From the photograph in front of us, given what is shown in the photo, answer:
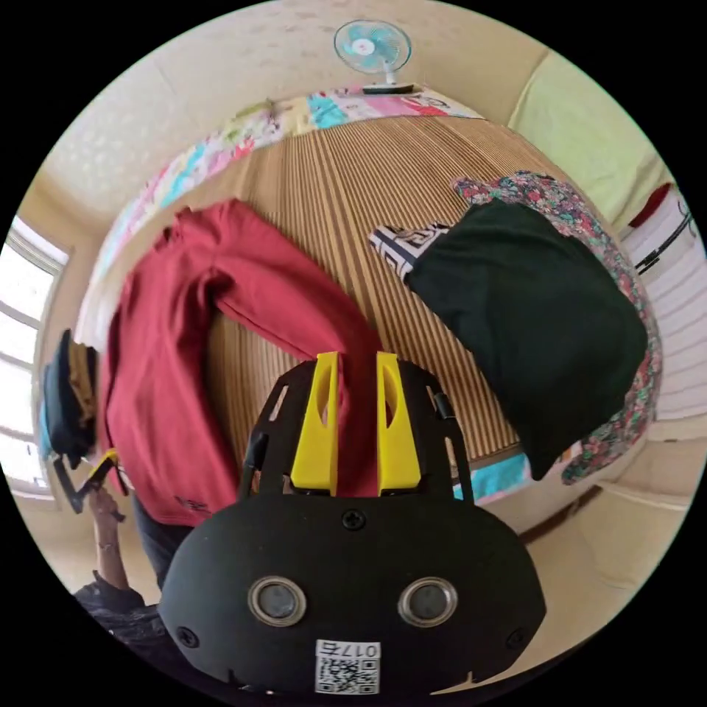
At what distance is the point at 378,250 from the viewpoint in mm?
249

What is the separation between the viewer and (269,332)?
0.245 m

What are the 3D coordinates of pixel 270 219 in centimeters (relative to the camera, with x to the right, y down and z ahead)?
(-15.2, -25.6, 30.2)

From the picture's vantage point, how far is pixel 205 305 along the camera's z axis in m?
0.272

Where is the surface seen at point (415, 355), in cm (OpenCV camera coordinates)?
(6.7, -0.7, 22.2)

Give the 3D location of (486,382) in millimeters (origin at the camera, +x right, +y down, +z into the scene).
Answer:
(147, 23, 203)

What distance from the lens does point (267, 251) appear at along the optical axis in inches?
10.87

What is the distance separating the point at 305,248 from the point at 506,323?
0.916ft

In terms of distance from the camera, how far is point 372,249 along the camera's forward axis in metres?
0.260

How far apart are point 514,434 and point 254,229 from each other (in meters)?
0.491

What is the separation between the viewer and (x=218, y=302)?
0.888ft

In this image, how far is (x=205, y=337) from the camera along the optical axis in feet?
0.910

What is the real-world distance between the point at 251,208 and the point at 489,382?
19.61 inches

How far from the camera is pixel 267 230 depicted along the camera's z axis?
0.940 ft

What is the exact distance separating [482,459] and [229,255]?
0.463 meters

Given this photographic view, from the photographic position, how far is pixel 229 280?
273 mm

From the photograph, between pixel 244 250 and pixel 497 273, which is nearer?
pixel 497 273

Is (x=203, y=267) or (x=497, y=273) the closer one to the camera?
(x=497, y=273)

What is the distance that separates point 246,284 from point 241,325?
6.0 cm

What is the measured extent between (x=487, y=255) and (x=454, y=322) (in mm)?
86
